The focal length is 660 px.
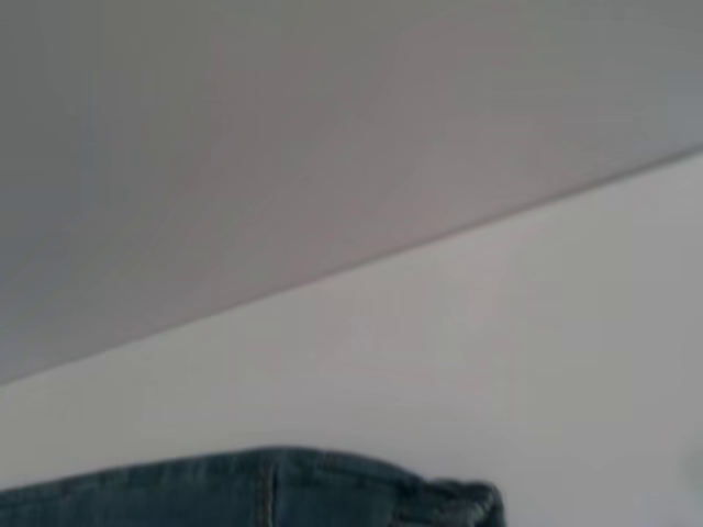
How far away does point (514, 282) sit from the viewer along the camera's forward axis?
17.37 inches

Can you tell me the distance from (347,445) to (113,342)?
22.3 centimetres

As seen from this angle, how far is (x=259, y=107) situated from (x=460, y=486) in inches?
9.01

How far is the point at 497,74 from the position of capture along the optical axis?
37.8cm

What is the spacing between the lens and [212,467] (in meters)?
0.414

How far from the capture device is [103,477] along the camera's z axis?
437 mm

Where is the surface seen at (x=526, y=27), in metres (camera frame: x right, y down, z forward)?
(0.089, -0.126, 0.357)

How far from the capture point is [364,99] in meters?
0.374

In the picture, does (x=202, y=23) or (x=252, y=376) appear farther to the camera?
(x=252, y=376)

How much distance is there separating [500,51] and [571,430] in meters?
0.210

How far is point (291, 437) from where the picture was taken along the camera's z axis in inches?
16.38

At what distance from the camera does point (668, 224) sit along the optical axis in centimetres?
43.3

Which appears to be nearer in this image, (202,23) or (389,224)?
(202,23)

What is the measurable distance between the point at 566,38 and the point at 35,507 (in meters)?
0.436

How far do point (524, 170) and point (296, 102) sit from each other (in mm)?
169

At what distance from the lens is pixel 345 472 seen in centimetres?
37.7

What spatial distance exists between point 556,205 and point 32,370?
0.420 m

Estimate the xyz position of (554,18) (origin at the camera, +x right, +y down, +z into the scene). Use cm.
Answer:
(10.3, -13.1, 35.5)

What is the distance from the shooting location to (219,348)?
0.489 m

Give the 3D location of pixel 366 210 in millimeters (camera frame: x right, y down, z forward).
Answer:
(5, -37, 448)
